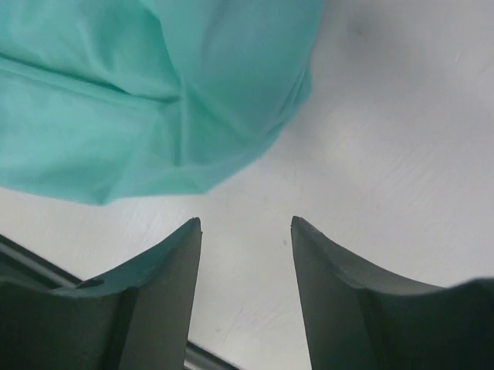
Left/right offset of the shirt at (147, 92) with respect to the end effector?
Answer:
left by 3.0 inches
Along the approach direction, how far is the shirt at (147, 92) past the fingertips?
Answer:
4.8 inches
